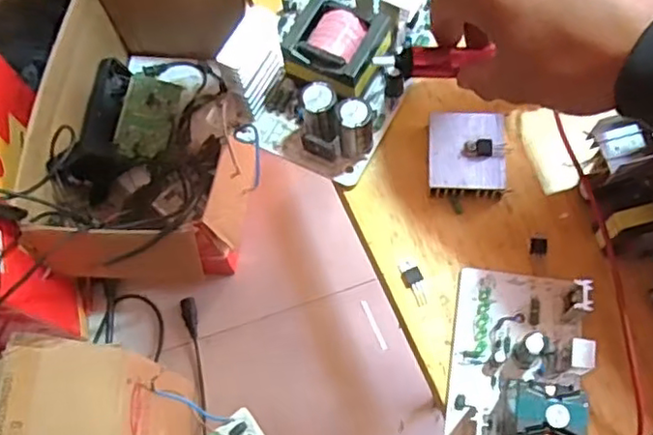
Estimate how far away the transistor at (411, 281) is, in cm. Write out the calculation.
Opposite edges: (402, 263), (426, 303)
Actual size ≈ 2.8 cm
Apparent size = √((426 - 402)² + (303 - 263)²) = 47 px
Focal length ≈ 620 px
Depth = focal length × actual size / apparent size = 620 × 2.8 / 47 = 36.9 cm
